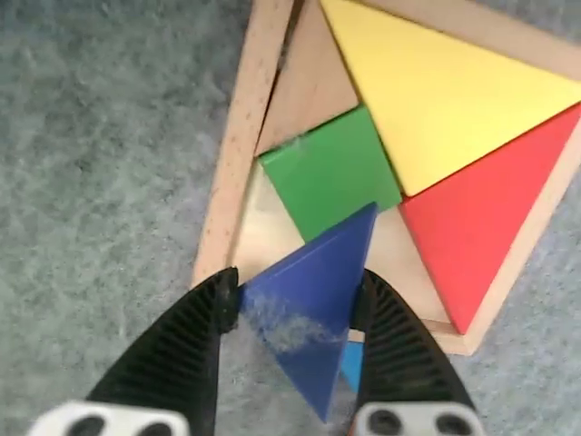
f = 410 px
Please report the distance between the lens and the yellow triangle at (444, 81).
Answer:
~12.5 cm
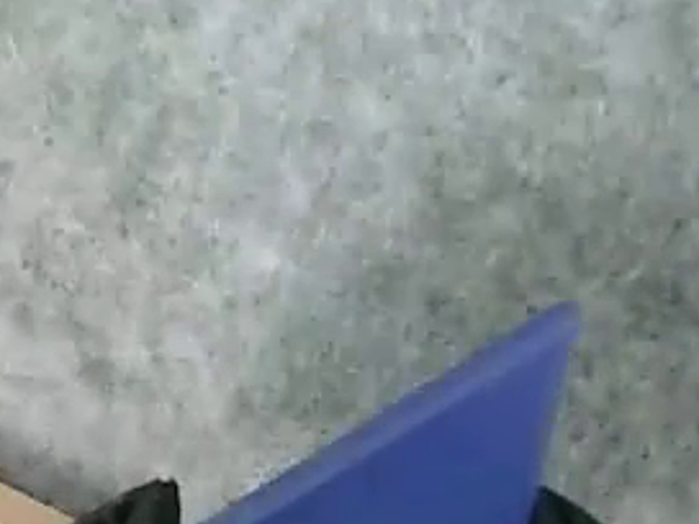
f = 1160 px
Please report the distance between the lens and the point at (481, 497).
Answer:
~11.9 cm
